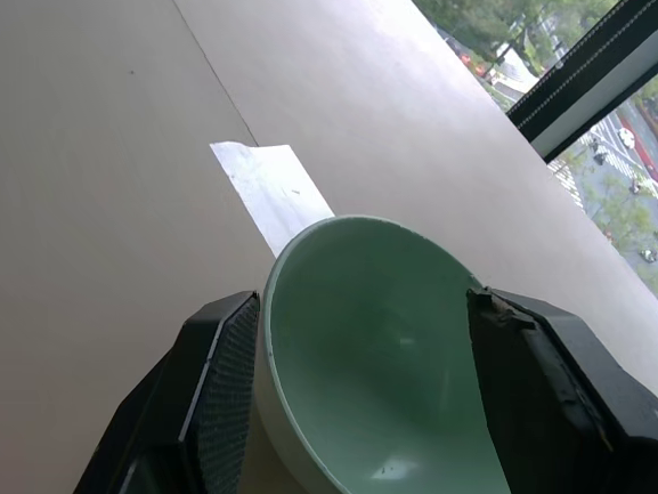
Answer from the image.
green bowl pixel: (384, 359)
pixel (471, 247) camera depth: 36.1 centimeters
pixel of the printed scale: no printed scale visible
